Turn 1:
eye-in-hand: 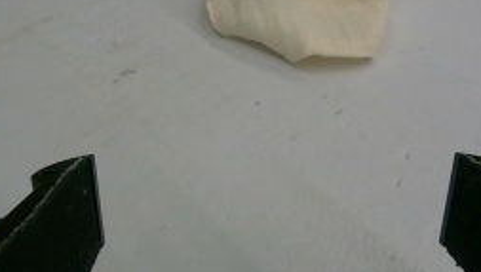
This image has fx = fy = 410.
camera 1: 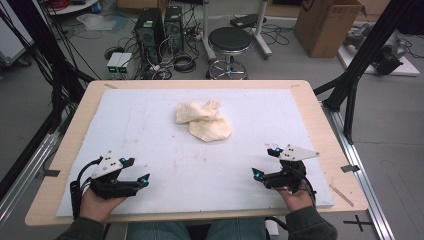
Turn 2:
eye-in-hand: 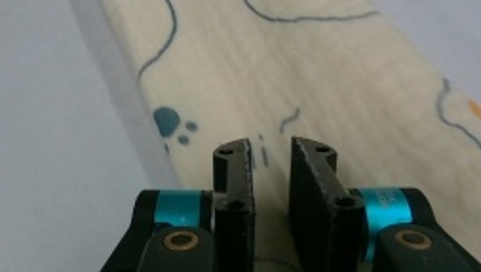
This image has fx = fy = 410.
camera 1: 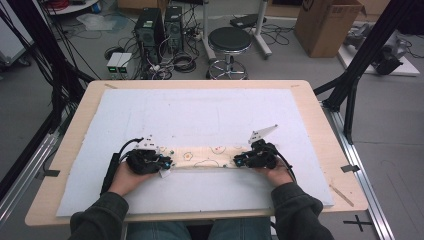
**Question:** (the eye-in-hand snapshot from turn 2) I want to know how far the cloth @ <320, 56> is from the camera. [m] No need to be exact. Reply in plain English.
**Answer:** Depth: 0.14 m.

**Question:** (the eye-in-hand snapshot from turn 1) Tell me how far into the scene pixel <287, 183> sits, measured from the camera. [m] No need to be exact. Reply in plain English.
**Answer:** Looks like 0.19 m.

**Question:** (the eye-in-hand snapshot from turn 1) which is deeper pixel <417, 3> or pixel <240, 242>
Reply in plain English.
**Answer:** Pixel <417, 3> is the more distant one.

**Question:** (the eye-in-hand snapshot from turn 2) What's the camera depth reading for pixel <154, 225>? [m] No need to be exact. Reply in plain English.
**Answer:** About 0.08 m.

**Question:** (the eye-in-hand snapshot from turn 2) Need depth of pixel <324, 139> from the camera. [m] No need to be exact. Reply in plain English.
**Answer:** Roughly 0.12 m.

